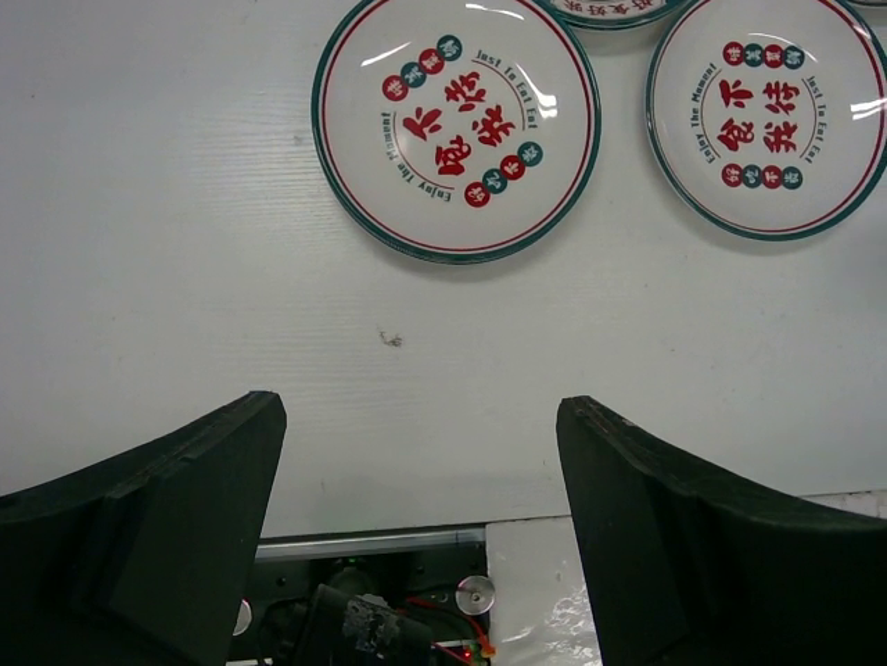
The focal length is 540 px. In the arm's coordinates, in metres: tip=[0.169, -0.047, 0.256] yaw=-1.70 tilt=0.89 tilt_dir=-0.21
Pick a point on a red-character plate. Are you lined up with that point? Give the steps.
Red-character plate: at (458, 110)
Where the gripper would land, going straight down: (398, 366)
Offset right in the picture ≈ 0.042 m
Offset up in the picture ≈ 0.183 m
Picture right, in the arm's axes = (cos(yaw), sin(yaw)) = (cos(-1.70), sin(-1.70)) = (-0.129, -0.992)
Picture up, in the arm's axes = (-sin(yaw), cos(yaw)) = (0.992, -0.129)
Move = offset right × picture right + offset up × picture up = 0.042 × (-0.129, -0.992) + 0.183 × (0.992, -0.129) = (0.176, -0.065) m
Goal = tip + move = (0.169, -0.047) + (0.176, -0.065) = (0.345, -0.112) m
Length of the move = √(0.176² + (-0.065)²) = 0.188 m
Lined up (within 0.02 m)? 0.188 ≥ 0.02, so no
